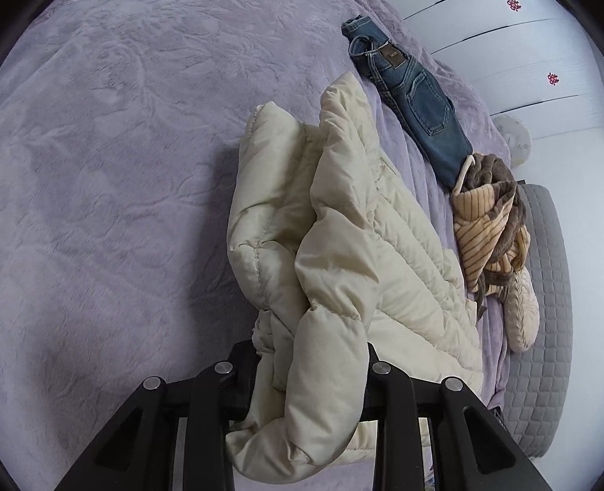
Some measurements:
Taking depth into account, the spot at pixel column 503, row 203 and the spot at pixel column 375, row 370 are 634 millimeters apart.
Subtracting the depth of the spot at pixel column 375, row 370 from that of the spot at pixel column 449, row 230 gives 413 millimeters.
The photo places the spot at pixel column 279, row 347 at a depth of 86 millimeters.
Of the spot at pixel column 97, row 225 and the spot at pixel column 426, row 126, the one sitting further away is the spot at pixel column 426, row 126.
